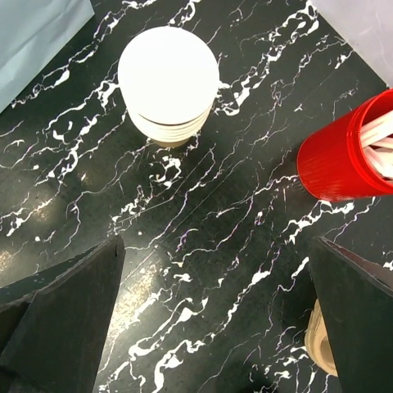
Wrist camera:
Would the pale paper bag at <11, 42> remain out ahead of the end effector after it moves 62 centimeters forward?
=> No.
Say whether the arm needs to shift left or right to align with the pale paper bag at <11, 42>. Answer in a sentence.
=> To reach the pale paper bag at <11, 42>, the hand has to go left.
